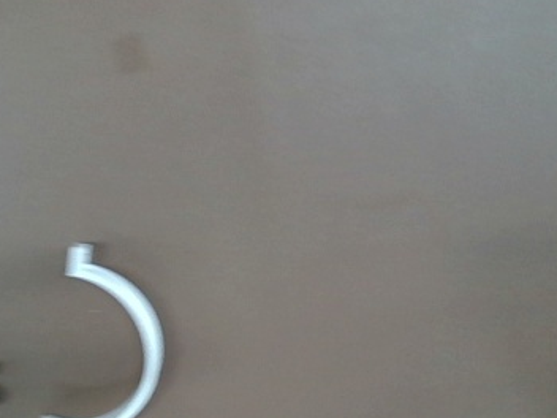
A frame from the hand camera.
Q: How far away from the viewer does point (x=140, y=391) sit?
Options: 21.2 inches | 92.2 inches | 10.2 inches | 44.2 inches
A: 21.2 inches
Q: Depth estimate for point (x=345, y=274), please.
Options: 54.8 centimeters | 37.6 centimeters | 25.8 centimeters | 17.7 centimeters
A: 54.8 centimeters
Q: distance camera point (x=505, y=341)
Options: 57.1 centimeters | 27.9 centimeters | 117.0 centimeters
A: 57.1 centimeters
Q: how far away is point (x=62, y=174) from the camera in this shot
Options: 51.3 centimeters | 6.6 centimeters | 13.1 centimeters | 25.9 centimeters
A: 51.3 centimeters
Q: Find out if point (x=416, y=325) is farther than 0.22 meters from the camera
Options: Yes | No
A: Yes
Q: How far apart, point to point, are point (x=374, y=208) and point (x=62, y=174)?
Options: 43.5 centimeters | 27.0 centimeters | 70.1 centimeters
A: 27.0 centimeters
